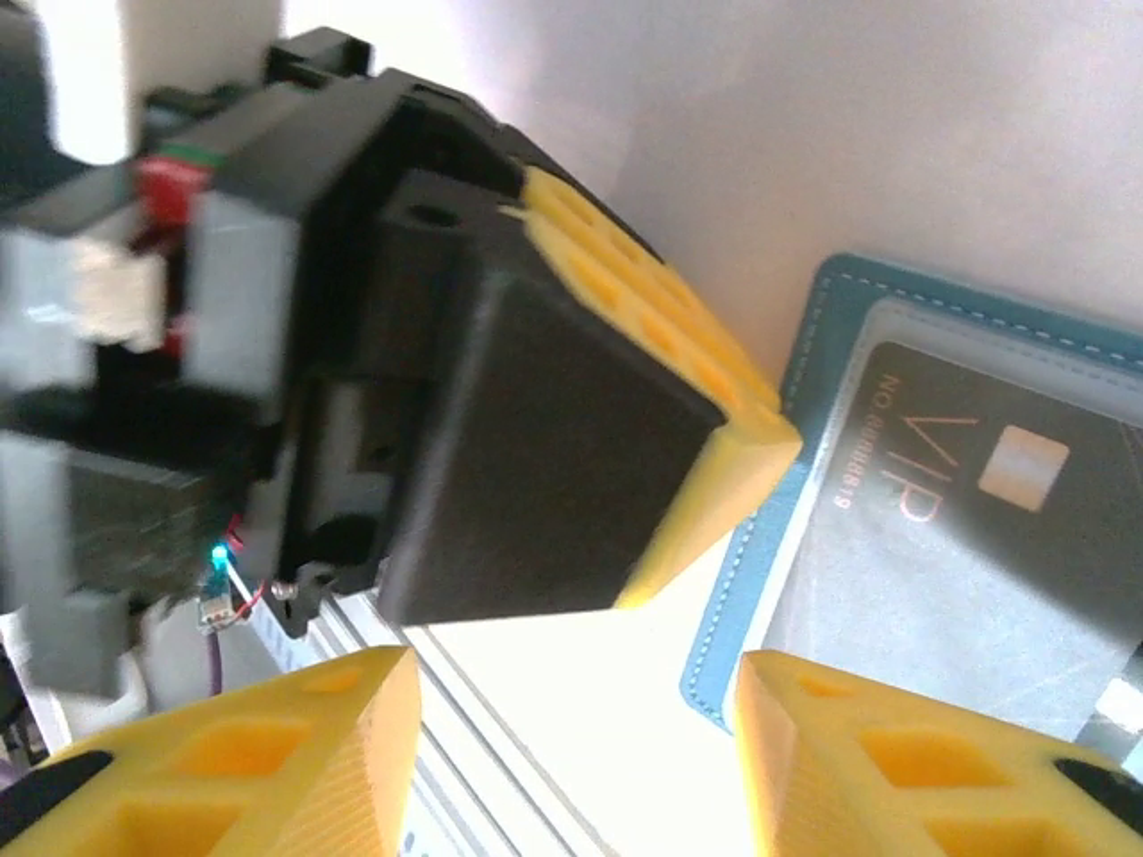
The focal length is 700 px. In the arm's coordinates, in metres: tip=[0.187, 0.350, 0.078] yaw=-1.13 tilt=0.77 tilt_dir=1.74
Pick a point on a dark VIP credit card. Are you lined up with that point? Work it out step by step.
Dark VIP credit card: pixel (967, 575)
Going straight down, the gripper lands at: (801, 531)
Gap right in the picture ≈ 0.029 m
Gap up in the picture ≈ 0.002 m
Picture right, in the arm's axes = (cos(yaw), sin(yaw)) = (cos(-1.13), sin(-1.13)) = (0.427, -0.904)
Picture up, in the arm's axes = (-sin(yaw), cos(yaw)) = (0.904, 0.427)
Move = gap right · picture right + gap up · picture up = 0.029 · (0.427, -0.904) + 0.002 · (0.904, 0.427) = (0.014, -0.025) m
Goal = tip + move = (0.187, 0.350) + (0.014, -0.025) = (0.201, 0.325) m
Distance to move = √(0.014² + (-0.025)²) = 0.029 m
Lined up (within 0.02 m)? 0.029 ≥ 0.02, so no
